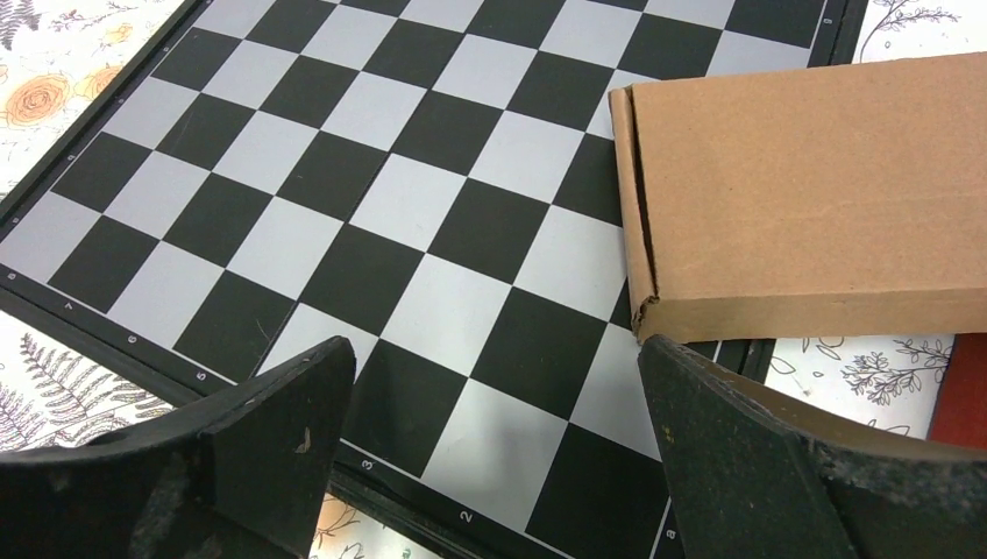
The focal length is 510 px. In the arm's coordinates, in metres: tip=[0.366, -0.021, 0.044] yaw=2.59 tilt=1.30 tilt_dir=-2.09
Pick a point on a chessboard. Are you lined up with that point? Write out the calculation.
Chessboard: at (338, 174)
Where the gripper would land, going straight down: (503, 365)
Gap right in the picture ≈ -0.068 m
Gap up in the picture ≈ 0.082 m
Picture right, in the arm's axes = (cos(yaw), sin(yaw)) = (cos(2.59), sin(2.59)) = (-0.852, 0.524)
Picture up, in the arm's axes = (-sin(yaw), cos(yaw)) = (-0.524, -0.852)
Move = gap right × picture right + gap up × picture up = -0.068 × (-0.852, 0.524) + 0.082 × (-0.524, -0.852) = (0.015, -0.105) m
New position = tip + move = (0.366, -0.021) + (0.015, -0.105) = (0.381, -0.126) m
Distance to move = √(0.015² + (-0.105)²) = 0.106 m
Lined up (within 0.02 m)? 0.106 ≥ 0.02, so no
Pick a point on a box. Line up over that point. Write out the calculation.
Box: at (803, 174)
Where the gripper would land, going straight down: (503, 365)
Gap right in the picture ≈ 0.095 m
Gap up in the picture ≈ 0.048 m
Picture right, in the arm's axes = (cos(yaw), sin(yaw)) = (cos(2.59), sin(2.59)) = (-0.852, 0.524)
Picture up, in the arm's axes = (-sin(yaw), cos(yaw)) = (-0.524, -0.852)
Move = gap right × picture right + gap up × picture up = 0.095 × (-0.852, 0.524) + 0.048 × (-0.524, -0.852) = (-0.106, 0.009) m
New position = tip + move = (0.366, -0.021) + (-0.106, 0.009) = (0.260, -0.012) m
Distance to move = √((-0.106)² + 0.009²) = 0.106 m
Lined up before the move (within 0.02 m)? 0.106 ≥ 0.02, so no
